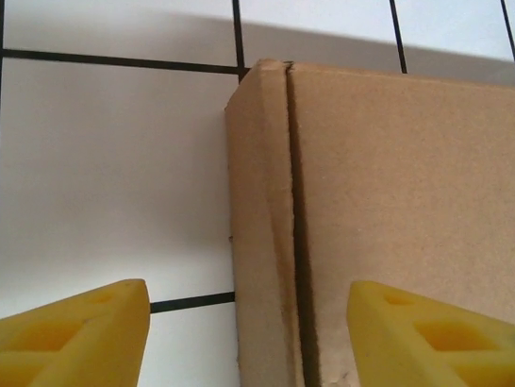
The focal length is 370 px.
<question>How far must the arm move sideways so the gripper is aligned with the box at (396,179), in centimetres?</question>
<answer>5.2 centimetres right</answer>
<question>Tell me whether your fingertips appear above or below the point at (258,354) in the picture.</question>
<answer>above</answer>
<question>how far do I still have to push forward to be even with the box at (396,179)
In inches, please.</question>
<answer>1.8 inches</answer>
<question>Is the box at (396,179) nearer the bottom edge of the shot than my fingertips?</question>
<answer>no</answer>
